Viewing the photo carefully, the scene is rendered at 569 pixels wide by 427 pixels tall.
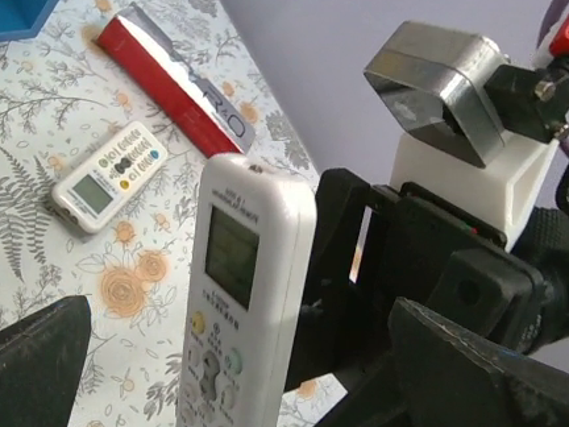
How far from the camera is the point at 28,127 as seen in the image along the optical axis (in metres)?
0.42

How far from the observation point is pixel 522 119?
16.1 cm

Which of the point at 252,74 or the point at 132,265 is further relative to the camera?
the point at 252,74

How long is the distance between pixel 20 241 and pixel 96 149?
12.2cm

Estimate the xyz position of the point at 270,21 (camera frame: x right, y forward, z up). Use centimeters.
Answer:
(-2.0, 74.8, 27.0)

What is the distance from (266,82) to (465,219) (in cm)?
57.1

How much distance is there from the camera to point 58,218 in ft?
1.33

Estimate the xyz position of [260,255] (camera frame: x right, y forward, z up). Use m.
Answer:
(-0.007, 0.142, -0.012)

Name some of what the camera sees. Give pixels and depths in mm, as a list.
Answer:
- white display remote (229,257): 154 mm

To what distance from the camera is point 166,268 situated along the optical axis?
0.46m

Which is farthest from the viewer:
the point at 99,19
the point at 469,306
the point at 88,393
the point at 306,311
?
the point at 99,19

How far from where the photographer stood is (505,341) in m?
0.15

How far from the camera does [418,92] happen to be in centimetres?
16.3

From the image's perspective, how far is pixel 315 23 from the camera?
2.348 ft

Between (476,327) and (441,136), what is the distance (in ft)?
0.21

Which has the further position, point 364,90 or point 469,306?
point 364,90

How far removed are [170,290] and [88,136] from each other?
158mm

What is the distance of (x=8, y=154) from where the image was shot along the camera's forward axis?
0.40 m
